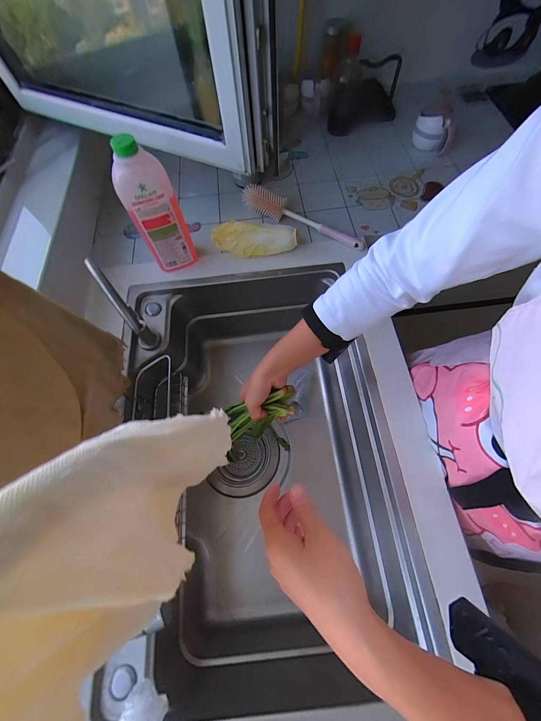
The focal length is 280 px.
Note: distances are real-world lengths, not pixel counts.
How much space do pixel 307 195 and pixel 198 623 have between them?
0.921m

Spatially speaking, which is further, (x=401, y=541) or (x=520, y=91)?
(x=520, y=91)

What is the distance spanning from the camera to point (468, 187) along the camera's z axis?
0.768 ft

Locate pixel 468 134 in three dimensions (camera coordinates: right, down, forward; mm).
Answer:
(492, -563, 696)

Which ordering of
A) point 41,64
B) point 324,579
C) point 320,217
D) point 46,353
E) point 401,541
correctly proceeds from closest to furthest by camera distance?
point 324,579, point 46,353, point 401,541, point 320,217, point 41,64

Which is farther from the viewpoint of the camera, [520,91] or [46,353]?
[520,91]

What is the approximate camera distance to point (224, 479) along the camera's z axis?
0.638 m

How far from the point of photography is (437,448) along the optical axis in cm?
40.7

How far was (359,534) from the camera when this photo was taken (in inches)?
21.17

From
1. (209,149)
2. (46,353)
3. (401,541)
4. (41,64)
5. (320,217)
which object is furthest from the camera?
(41,64)

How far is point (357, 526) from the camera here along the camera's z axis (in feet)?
1.797

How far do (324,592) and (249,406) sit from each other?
0.272 metres

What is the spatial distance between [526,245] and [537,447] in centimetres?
15.3

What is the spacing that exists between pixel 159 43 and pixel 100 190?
0.349 metres

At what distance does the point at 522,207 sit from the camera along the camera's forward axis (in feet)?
0.623

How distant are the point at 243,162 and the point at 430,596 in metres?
0.707

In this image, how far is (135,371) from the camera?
20.43 inches

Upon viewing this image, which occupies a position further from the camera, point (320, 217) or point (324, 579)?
point (320, 217)

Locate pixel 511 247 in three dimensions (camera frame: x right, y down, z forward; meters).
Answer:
(0.193, -0.090, 0.224)

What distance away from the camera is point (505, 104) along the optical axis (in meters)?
0.741

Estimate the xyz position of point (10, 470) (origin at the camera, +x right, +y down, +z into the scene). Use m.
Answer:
(-0.272, 0.115, 0.293)

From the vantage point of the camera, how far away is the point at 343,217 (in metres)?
0.642

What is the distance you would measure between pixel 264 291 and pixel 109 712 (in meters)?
0.679
